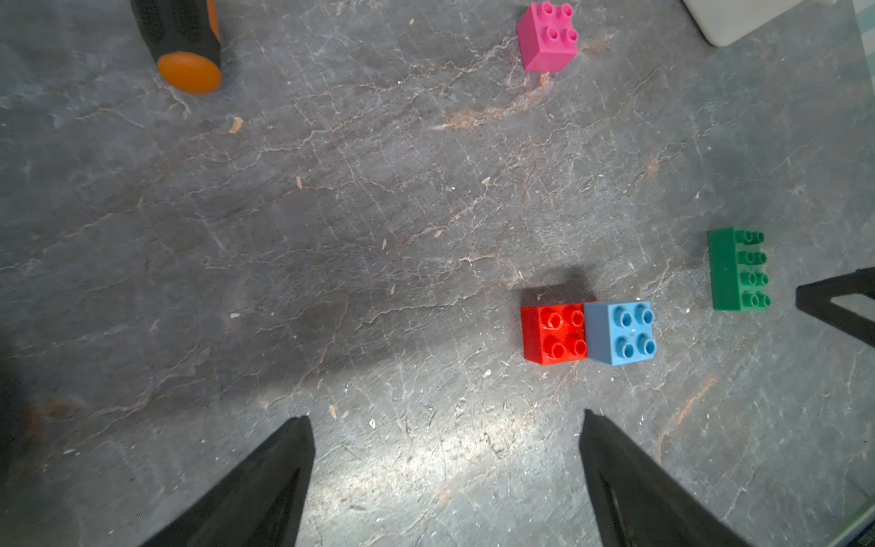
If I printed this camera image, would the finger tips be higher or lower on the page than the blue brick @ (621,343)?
lower
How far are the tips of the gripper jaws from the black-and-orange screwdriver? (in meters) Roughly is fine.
approx. 0.18 m
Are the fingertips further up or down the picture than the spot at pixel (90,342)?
down
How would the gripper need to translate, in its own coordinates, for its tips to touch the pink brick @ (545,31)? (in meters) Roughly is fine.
right 0.07 m, up 0.13 m, forward 0.18 m
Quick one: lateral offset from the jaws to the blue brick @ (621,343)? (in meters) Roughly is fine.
right 0.10 m
